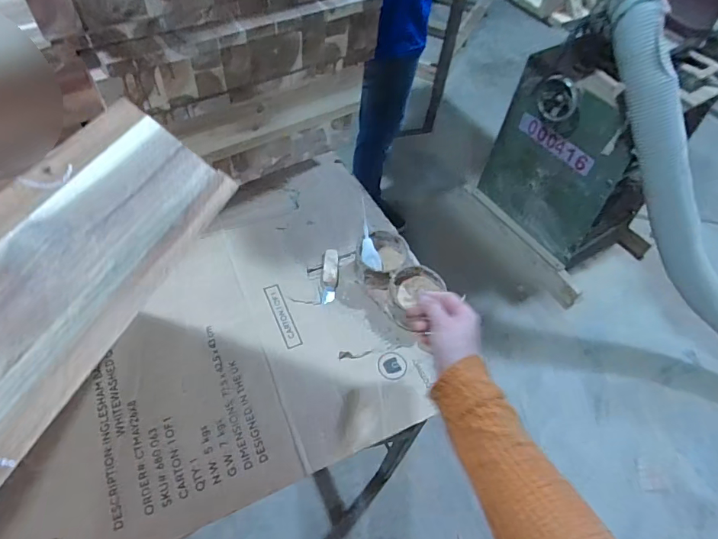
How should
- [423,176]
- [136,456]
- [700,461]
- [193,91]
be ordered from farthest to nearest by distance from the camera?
[423,176]
[700,461]
[193,91]
[136,456]

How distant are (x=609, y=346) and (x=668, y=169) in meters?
0.636

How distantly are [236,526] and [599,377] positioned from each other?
4.015ft

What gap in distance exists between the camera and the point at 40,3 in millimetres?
444

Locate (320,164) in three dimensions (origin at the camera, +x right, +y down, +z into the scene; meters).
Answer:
(-0.076, -0.203, 0.848)

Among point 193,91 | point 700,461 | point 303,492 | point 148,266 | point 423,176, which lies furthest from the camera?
point 423,176

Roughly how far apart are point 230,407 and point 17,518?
0.246 m

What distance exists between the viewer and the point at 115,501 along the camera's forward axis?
1.605 ft

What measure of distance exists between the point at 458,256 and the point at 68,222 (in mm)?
1494

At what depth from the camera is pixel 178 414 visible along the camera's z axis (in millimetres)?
550

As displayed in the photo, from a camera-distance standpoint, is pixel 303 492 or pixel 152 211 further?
pixel 303 492

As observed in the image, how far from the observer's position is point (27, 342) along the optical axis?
0.230m

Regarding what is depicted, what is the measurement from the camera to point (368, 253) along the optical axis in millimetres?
680

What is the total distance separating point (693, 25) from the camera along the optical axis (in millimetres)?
1126

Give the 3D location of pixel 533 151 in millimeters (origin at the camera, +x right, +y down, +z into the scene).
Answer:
(607, -410, 1539)

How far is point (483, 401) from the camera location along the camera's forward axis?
0.433m

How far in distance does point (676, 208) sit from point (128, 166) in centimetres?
136.0

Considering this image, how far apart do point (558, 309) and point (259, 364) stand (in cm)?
139.2

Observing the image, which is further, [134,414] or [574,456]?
[574,456]

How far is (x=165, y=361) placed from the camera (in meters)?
0.590

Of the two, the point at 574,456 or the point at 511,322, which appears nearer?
the point at 574,456

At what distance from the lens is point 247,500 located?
19.99 inches

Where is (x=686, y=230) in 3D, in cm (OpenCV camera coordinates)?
(90.0, -10.8, 122.7)
